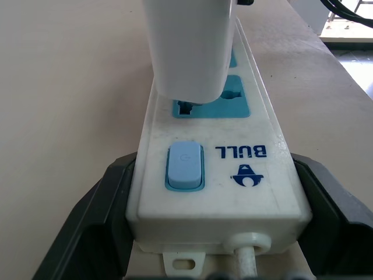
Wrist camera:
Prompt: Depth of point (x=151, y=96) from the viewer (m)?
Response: 0.115 meters

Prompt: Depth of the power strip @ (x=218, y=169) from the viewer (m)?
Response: 0.080 meters

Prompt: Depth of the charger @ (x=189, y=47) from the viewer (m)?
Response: 0.069 meters

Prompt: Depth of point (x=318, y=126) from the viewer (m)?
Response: 0.142 meters

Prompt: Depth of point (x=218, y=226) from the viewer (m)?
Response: 0.073 meters

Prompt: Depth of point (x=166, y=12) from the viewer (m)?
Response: 0.063 meters

